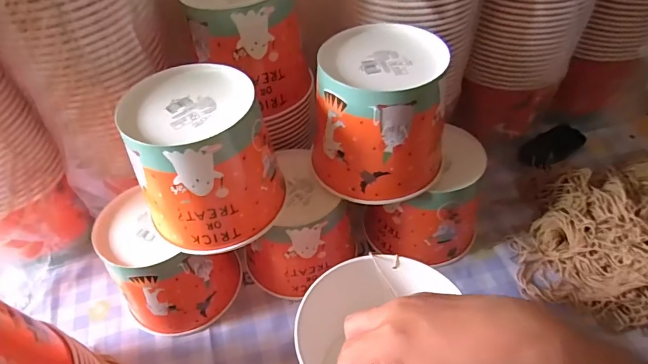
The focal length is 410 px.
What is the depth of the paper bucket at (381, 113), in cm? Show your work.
Edge pixels: (381, 22), (381, 204)
Real size ≈ 20.2 cm
Apparent size = 204 − 22 = 182 px
Depth = focal length × real size / apparent size = 410 × 20.2 / 182 = 45.5 cm
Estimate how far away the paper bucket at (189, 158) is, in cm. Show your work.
Edge pixels: (174, 66), (235, 249)
Real size ≈ 20.3 cm
Apparent size = √((235 − 174)² + (249 − 66)²) = 193 px
Depth = focal length × real size / apparent size = 410 × 20.3 / 193 = 43.1 cm
